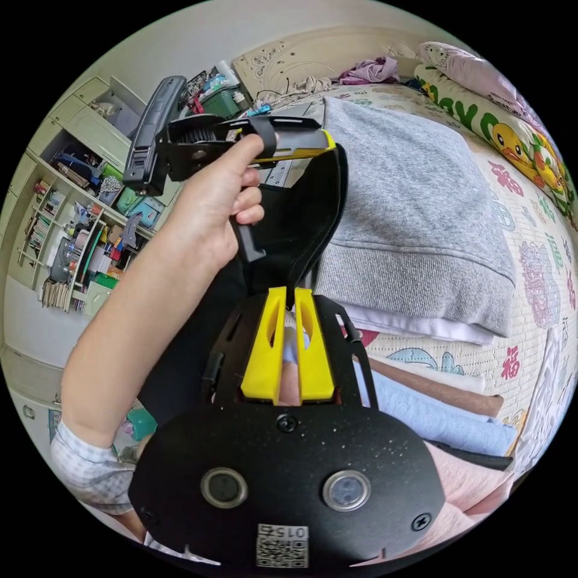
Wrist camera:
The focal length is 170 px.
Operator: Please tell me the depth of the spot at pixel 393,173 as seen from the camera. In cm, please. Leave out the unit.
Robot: 15.0
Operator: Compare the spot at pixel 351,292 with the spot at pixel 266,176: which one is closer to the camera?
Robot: spot at pixel 351,292
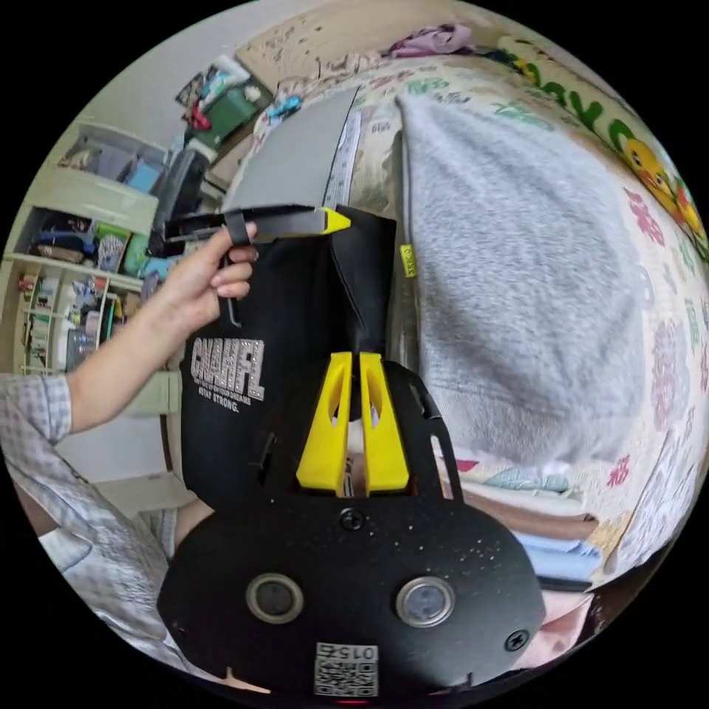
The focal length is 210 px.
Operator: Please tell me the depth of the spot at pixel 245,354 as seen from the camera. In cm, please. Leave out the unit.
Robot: 38.2
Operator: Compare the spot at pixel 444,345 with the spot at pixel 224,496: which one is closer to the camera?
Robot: spot at pixel 444,345
